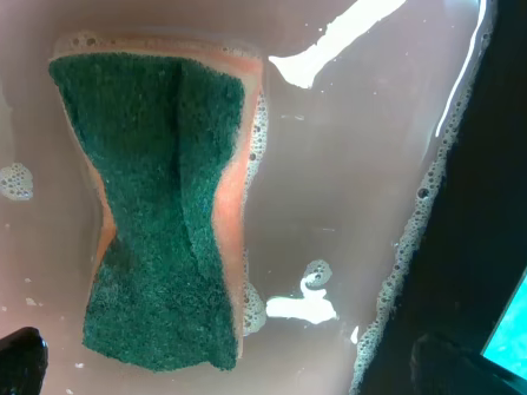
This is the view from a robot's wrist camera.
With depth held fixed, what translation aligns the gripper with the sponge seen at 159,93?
Left: 1.5 cm and up: 5.8 cm.
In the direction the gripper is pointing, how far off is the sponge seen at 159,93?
2.0 cm.
